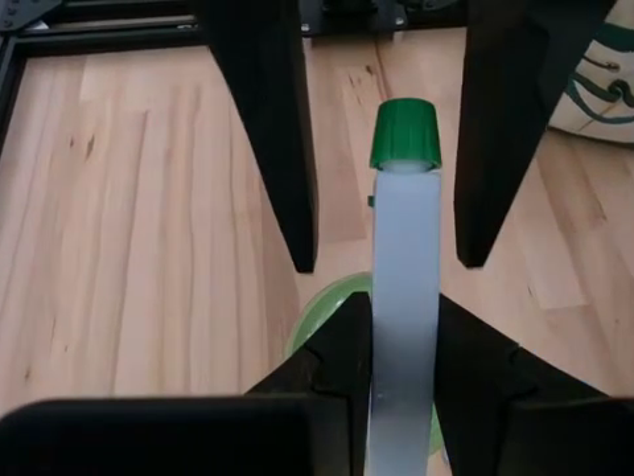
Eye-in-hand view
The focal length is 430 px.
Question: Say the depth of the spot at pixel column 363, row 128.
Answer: 44.1 cm

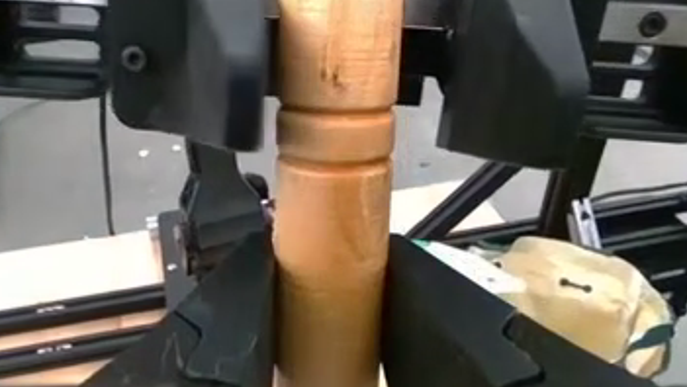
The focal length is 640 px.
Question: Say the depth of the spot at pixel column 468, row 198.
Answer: 64.5 cm

